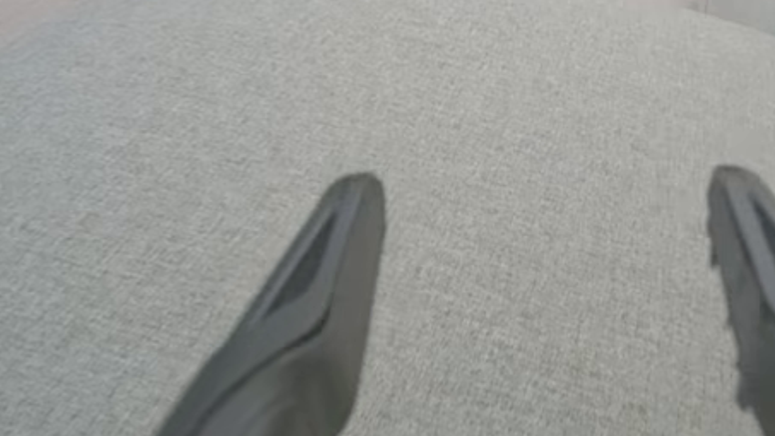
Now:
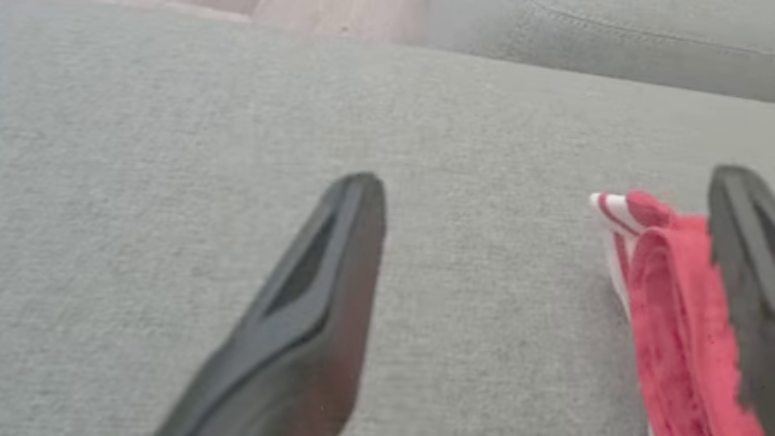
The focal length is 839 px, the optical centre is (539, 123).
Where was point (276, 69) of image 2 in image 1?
[657, 20]
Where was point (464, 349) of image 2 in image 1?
out of view
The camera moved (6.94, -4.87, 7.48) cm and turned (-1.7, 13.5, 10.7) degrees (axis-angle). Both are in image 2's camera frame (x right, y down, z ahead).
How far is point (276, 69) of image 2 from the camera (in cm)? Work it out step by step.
Same point in image 1: (657, 20)
Lens distortion: small
Corrected for the turn = (657, 20) rotated by (1.7, -13.5, -10.7) degrees = (436, -7)
Shift in x = 436 - 276 = 160 px
Pixels from centre = 436 - 539 = -103 px
Depth = (focal length * move right - pixels from centre * move ahead) / shift = (839 * 6.94 - (-103) * 7.48) / 160 = (5822.66 - (-770.44)) / 160 = 6593.1 / 160 = 41.2 cm
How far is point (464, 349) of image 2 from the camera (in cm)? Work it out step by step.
Same point in image 1: out of view, so can't triangulate
Estimated depth ≈ 26.5 cm
